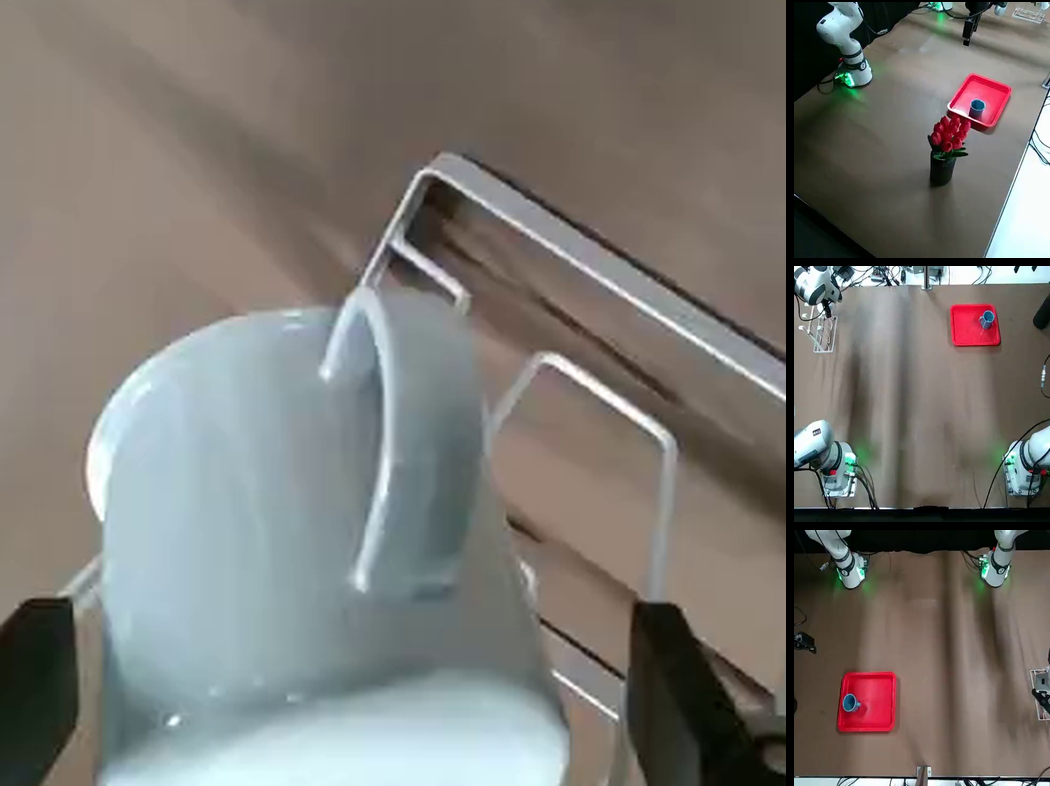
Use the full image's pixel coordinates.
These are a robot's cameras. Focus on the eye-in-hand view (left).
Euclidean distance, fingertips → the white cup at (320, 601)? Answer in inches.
1.7 in
